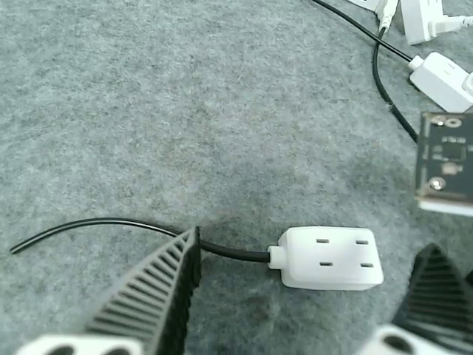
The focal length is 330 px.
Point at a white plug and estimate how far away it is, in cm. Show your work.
Location: (315, 258)
Edges: (270, 257), (379, 259)
Apparent size = √((379 − 270)² + (259 − 257)²) = 109 px
Physical size ≈ 5.6 cm
Depth = focal length × physical size ÷ apparent size = 330 × 5.6 ÷ 109 = 17.0 cm
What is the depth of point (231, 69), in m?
0.25
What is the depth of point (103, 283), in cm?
16.1
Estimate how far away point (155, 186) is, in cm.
19.0
